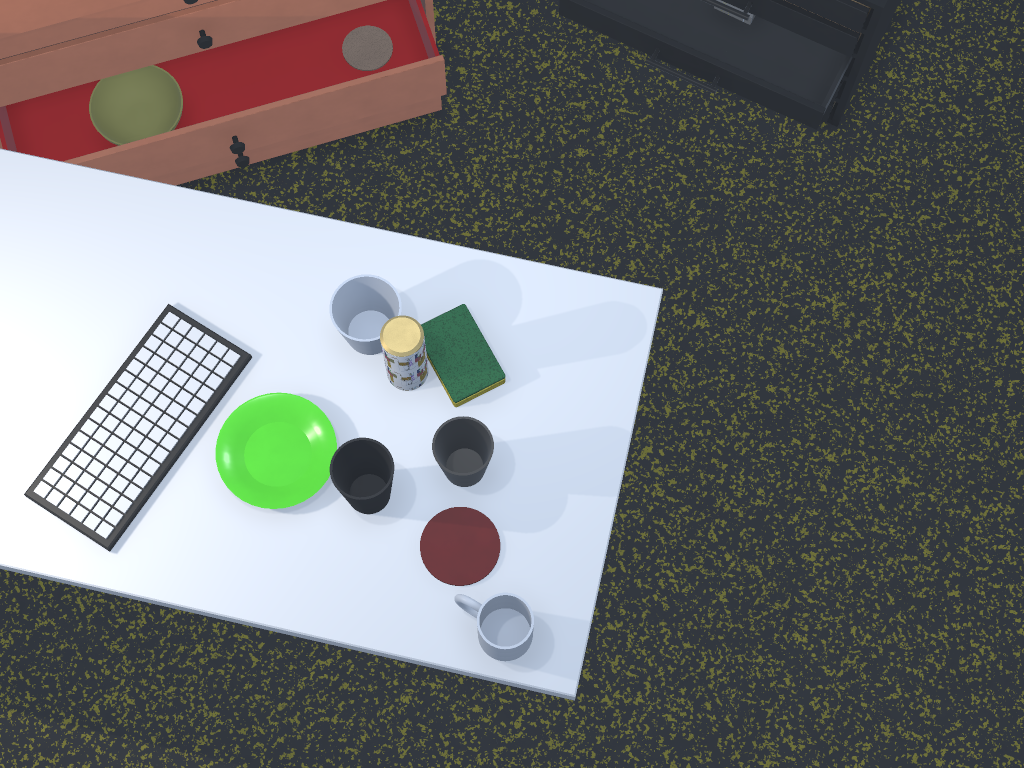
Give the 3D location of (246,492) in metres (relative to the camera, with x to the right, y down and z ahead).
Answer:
(-0.327, 0.134, 2.104)

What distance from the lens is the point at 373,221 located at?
324.0 cm

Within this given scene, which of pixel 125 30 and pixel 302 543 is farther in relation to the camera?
pixel 125 30

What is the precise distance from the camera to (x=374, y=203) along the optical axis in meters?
3.252

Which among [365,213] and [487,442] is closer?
[487,442]

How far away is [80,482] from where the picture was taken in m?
2.106

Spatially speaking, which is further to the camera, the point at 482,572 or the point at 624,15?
the point at 624,15

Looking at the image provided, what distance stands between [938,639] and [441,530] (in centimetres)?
124.0

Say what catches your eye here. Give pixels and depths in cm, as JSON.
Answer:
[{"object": "can", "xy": [404, 352], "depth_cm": 203.9}, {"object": "keyboard", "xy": [138, 427], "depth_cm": 213.0}]

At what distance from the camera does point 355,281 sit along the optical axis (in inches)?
83.85

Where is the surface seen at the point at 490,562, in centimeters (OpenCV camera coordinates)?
(-2.6, 21.8, 208.8)

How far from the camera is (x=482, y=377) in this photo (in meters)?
2.144

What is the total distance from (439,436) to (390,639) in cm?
25.2

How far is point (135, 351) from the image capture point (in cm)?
216.6

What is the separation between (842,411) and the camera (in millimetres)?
3119

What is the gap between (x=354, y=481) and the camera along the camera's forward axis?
6.959ft

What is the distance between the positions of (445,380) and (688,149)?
1304 mm

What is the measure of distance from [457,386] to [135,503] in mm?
422
